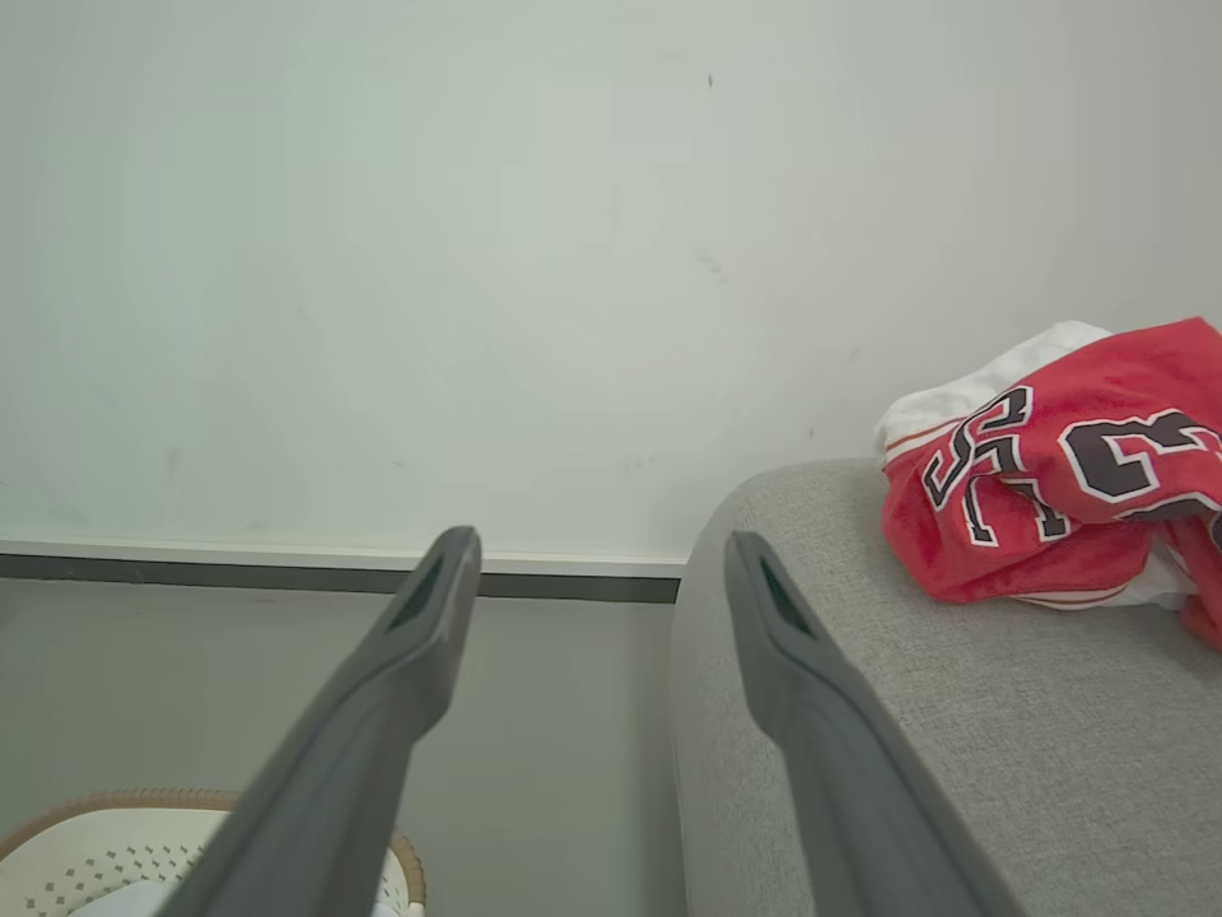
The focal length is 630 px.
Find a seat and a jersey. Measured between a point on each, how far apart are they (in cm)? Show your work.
Seat: at (1007, 740), depth ~ 24.3 cm
Jersey: at (1146, 497), depth ~ 24.3 cm
Gap in the image plane ~ 11.2 cm
Depth gap = 24.3 - 24.3 = 0.0 cm
Total distance = sqrt(gap in the image plane**2 + depth gap**2) = sqrt(11.2**2 + 0.0**2) = 11.2 cm
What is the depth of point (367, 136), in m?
0.564
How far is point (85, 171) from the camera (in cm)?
57.2
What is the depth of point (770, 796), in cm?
27.9
